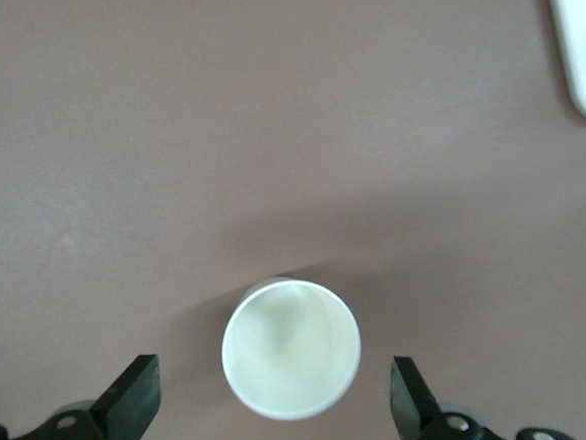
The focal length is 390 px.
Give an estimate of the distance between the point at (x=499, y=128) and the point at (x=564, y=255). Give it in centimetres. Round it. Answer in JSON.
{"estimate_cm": 13}

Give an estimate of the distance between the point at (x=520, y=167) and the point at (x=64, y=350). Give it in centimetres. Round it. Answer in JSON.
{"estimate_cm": 38}

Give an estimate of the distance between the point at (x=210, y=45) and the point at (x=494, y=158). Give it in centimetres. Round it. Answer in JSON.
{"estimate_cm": 24}

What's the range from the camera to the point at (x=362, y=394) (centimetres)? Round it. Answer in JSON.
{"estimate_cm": 31}

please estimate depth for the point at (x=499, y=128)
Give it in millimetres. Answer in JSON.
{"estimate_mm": 328}

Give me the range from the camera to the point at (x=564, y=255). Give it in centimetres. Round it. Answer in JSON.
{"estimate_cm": 34}

